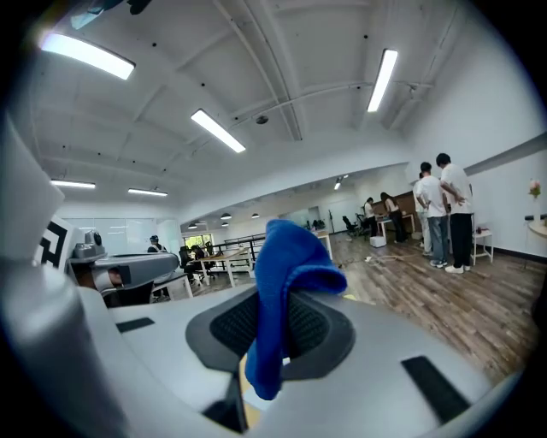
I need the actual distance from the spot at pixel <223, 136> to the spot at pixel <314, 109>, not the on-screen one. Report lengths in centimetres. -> Estimated: 202.2cm.
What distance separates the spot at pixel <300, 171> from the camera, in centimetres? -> 321.0cm.
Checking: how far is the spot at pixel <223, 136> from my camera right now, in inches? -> 72.8in from the camera.
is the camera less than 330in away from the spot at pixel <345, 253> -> Yes
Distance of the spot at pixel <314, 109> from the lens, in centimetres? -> Roughly 222.7cm.
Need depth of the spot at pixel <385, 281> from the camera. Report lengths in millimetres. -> The camera is 1577mm from the spot at pixel <385, 281>.
